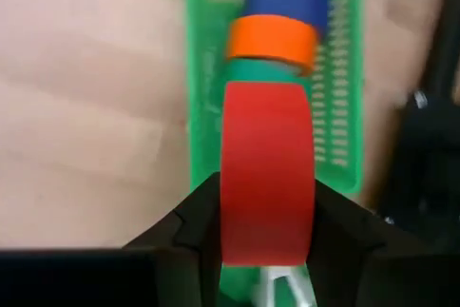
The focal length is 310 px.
Check whether the width of the red tape roll at pixel (268, 182) is under 0.06 m. Return a boolean.

true

If you measured the red tape roll at pixel (268, 182) with a tape, what would you get along its longest side, in metres? Roughly is fine.

That's around 0.05 m.

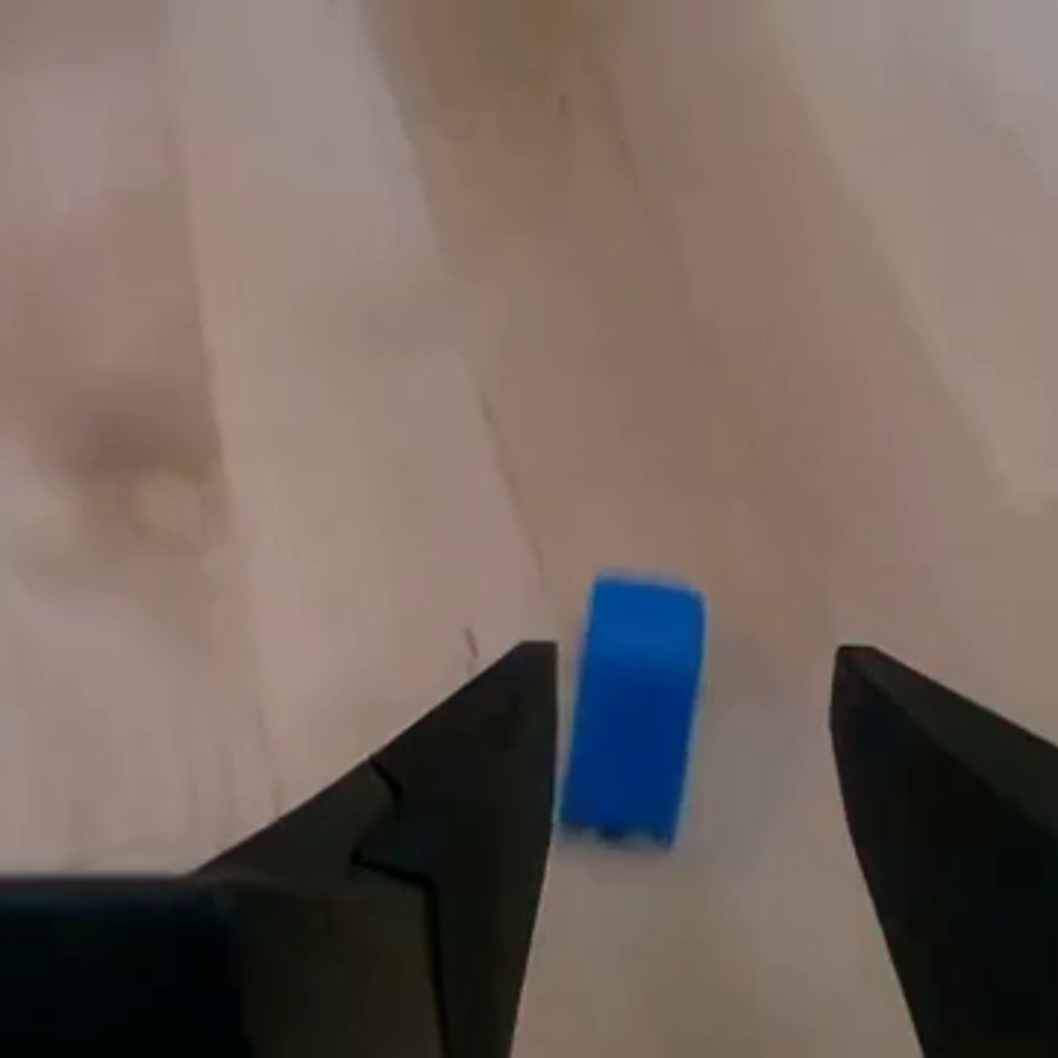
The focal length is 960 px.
Check whether the width of the blue block is under 0.033 m. Return a boolean.

true

If you measured the blue block with a tape, what would you get along its longest side, in metres? Roughly is fine.

That's around 0.04 m.

